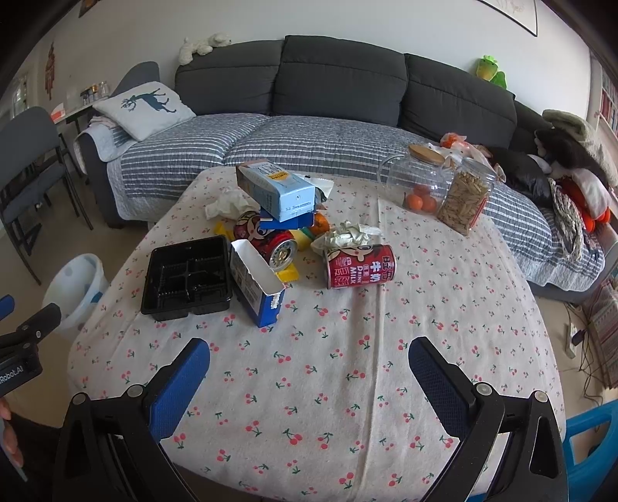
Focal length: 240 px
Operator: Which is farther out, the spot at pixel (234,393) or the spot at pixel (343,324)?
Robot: the spot at pixel (343,324)
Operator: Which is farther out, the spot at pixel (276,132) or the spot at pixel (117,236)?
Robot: the spot at pixel (117,236)
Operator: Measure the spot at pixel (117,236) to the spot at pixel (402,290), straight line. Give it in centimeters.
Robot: 115.6 centimetres
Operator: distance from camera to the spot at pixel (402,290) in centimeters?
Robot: 30.9 centimetres
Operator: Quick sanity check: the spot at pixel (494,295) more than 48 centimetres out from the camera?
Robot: no
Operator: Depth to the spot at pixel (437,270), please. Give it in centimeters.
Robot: 34.5 centimetres
